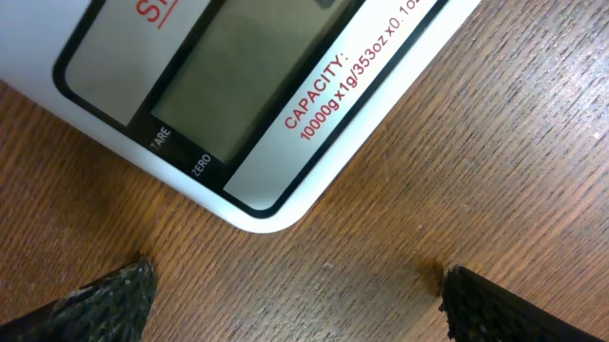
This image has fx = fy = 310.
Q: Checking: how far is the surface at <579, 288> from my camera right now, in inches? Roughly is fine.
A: 4 inches
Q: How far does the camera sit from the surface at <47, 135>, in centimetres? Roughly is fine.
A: 9 centimetres
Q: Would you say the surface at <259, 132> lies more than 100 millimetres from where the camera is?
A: No
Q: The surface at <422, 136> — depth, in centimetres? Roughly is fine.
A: 9 centimetres
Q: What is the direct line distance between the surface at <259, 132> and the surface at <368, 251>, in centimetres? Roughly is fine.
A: 5 centimetres
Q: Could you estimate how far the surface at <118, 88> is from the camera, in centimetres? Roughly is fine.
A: 6 centimetres
